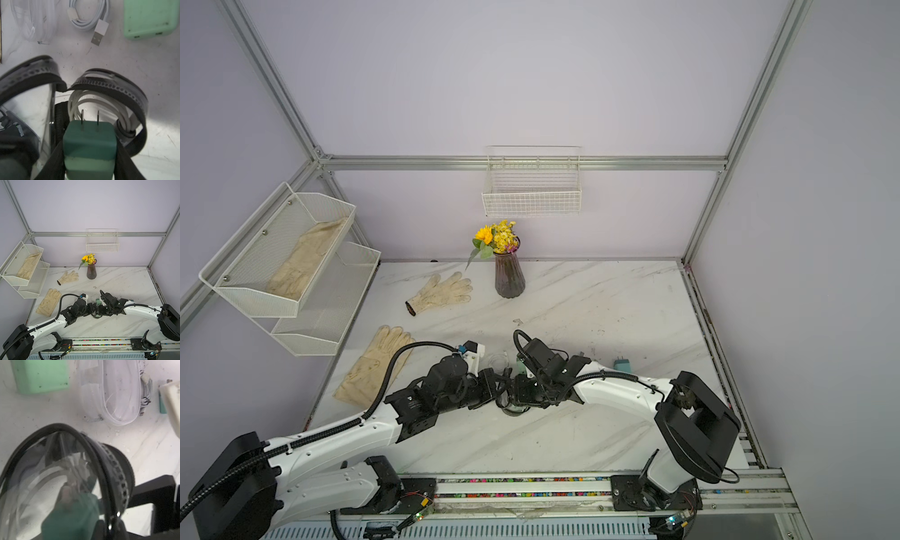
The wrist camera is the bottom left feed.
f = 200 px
From the camera, how far is point 75,392, in centimetres? Maybe 22.3 cm.
Work out how far point 80,363 is from the camera's viewpoint. Answer in centimetres. Its depth is about 21.7 cm.
Point 175,423 closer than point 167,477? yes
